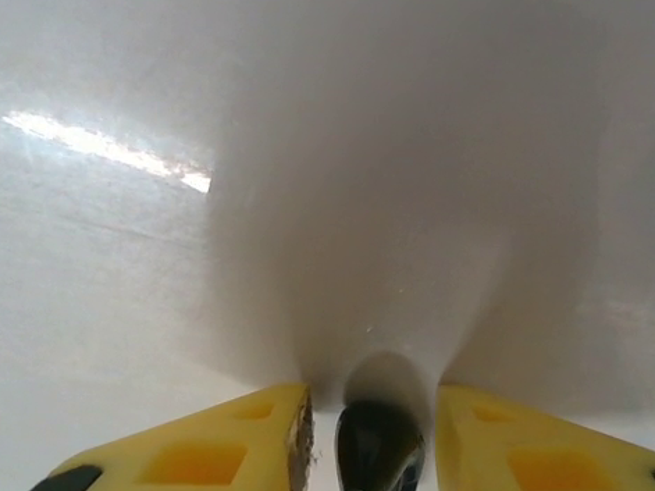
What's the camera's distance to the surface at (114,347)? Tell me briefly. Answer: Close to 3.8 inches.
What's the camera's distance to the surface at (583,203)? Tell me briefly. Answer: Close to 2.6 inches.
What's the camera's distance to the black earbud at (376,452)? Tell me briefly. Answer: Close to 3.3 inches.
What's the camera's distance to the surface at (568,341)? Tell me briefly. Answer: Close to 3.2 inches.
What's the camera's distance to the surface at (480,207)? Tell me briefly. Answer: Close to 2.7 inches.
